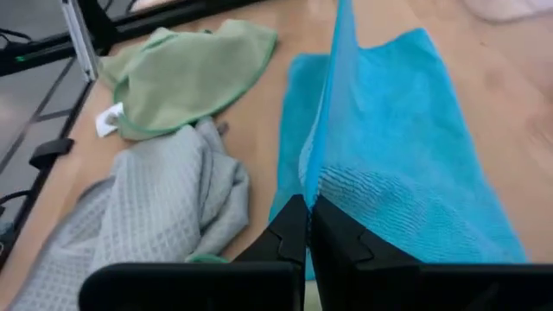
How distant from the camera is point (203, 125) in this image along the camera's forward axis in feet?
0.984

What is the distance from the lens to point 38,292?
0.231 metres

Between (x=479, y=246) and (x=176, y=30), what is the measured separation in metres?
0.544

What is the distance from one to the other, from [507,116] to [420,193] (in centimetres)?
12.7

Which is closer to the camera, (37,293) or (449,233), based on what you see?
(449,233)

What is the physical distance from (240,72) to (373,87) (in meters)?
0.169

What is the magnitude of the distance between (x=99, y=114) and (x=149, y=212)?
0.257m

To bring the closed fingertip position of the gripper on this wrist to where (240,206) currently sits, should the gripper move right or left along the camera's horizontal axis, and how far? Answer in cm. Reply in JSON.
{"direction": "left", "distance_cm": 4.3}

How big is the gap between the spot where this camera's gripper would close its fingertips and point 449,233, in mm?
146

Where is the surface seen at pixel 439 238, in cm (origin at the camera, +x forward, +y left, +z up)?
(19.5, -11.3, -5.7)

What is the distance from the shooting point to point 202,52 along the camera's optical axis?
1.113ft

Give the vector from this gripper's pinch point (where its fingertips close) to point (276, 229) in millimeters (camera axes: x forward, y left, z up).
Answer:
(-35, 11, -1)

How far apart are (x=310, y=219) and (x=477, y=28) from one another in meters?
0.375

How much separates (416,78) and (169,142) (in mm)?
272

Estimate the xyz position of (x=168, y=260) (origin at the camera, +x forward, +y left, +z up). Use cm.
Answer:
(21.2, 8.3, -7.9)

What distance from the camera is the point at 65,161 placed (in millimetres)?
365

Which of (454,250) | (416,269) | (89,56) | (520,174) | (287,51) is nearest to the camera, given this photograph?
(416,269)

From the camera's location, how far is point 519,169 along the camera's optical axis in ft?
0.734

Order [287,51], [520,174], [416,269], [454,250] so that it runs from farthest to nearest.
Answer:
[287,51] → [520,174] → [454,250] → [416,269]

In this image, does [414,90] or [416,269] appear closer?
[416,269]

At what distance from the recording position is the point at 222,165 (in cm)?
27.0

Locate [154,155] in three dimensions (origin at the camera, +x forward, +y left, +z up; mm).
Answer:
(296, 132, 2)

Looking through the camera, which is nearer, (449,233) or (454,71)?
(449,233)

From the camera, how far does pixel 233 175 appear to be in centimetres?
26.2

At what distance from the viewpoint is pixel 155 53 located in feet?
1.075

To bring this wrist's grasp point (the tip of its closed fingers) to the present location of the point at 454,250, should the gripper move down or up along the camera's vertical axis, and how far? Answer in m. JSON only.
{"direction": "down", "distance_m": 0.046}

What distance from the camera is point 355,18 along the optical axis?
0.401 m
